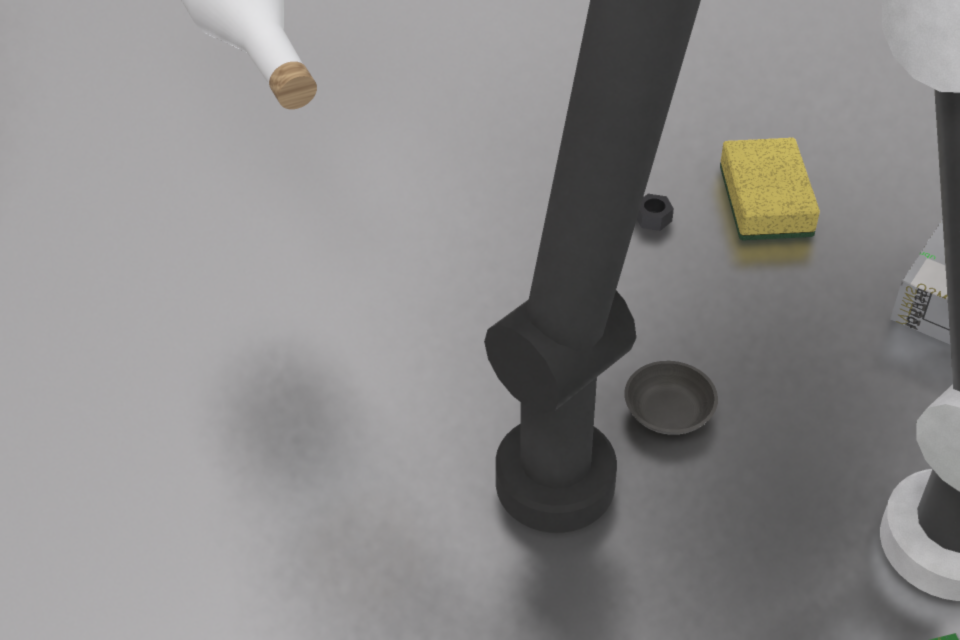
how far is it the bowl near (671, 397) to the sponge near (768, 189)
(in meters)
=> 0.26 m
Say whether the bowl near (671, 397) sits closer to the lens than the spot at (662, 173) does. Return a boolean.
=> True
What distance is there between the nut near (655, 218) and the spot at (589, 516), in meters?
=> 0.35 m
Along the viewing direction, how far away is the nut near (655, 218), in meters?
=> 1.25 m
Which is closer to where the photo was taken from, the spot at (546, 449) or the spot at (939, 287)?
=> The spot at (546, 449)
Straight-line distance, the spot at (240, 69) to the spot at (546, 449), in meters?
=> 0.68 m
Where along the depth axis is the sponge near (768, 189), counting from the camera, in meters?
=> 1.25 m
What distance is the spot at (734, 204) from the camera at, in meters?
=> 1.26 m
